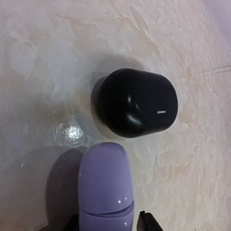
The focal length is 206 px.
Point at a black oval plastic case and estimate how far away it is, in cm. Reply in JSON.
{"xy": [136, 103], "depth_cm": 10.4}
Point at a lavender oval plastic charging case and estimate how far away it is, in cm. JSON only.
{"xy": [104, 204], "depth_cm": 7.2}
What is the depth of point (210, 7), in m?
0.422
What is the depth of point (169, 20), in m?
0.206
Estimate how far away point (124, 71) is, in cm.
10.7
